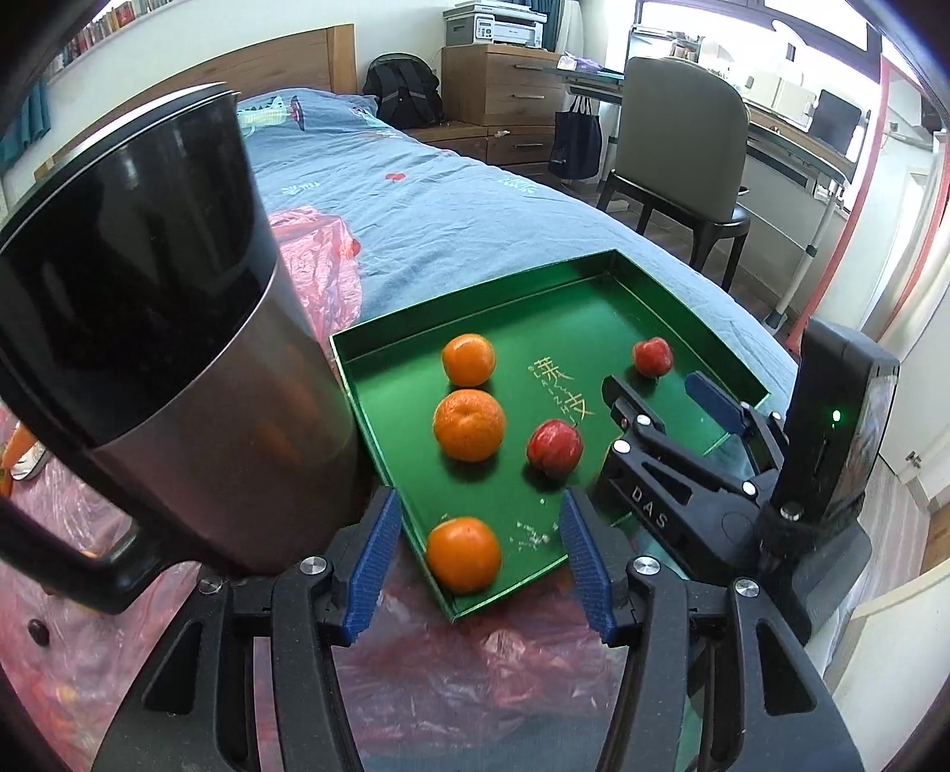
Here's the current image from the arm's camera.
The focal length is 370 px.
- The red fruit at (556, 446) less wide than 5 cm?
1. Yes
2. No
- 1. Yes
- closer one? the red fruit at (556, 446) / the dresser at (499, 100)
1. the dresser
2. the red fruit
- 2. the red fruit
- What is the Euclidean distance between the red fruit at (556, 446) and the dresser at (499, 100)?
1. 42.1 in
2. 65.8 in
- 2. 65.8 in
